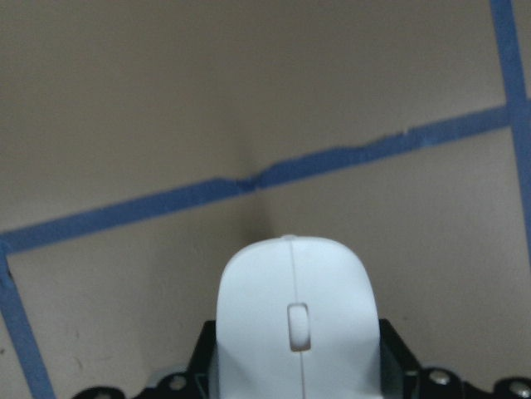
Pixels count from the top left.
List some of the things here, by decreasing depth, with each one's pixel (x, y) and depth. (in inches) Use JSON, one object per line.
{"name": "blue tape", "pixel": [518, 109], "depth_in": 6.9}
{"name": "blue tape", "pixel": [12, 308], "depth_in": 6.7}
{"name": "blue tape", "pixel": [202, 193], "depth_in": 6.7}

